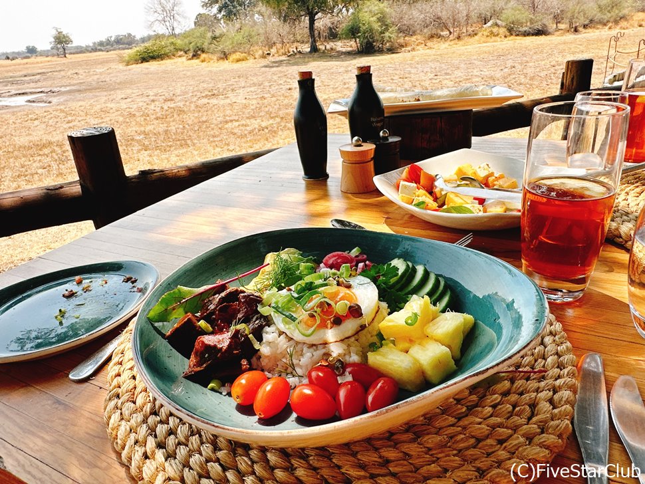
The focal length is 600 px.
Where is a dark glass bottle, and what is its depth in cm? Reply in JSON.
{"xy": [310, 129], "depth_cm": 82.4}
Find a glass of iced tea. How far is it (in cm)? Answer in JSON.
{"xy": [569, 191], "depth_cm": 43.7}
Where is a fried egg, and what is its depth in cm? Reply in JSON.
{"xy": [327, 314], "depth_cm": 41.4}
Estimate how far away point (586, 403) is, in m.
0.360
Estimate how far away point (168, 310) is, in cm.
43.2
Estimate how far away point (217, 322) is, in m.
0.439
